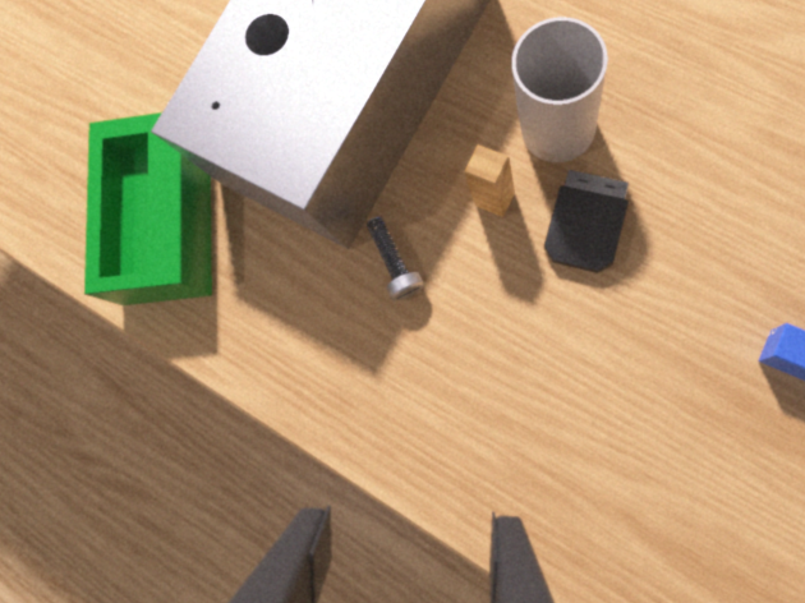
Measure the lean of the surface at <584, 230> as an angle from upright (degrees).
approx. 90 degrees
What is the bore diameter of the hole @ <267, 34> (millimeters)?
approx. 23 mm
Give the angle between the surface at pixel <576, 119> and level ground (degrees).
approx. 89 degrees
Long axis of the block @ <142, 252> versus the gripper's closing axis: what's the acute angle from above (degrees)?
approx. 83 degrees
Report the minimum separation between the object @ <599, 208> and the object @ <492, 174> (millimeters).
approx. 23 mm
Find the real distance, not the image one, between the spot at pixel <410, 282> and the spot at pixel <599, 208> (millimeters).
approx. 105 mm
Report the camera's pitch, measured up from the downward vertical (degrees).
approx. 17 degrees
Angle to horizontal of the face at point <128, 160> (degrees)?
approx. 0 degrees
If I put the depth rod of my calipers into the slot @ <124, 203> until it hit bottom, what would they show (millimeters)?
approx. 17 mm
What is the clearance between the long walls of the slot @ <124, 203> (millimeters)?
approx. 27 mm
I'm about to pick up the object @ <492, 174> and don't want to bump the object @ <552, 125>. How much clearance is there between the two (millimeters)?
approx. 23 mm
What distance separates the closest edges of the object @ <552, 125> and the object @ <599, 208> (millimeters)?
approx. 8 mm
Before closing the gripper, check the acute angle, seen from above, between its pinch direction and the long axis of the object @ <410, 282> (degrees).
approx. 62 degrees
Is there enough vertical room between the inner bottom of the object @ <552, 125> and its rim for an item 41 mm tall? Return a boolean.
true
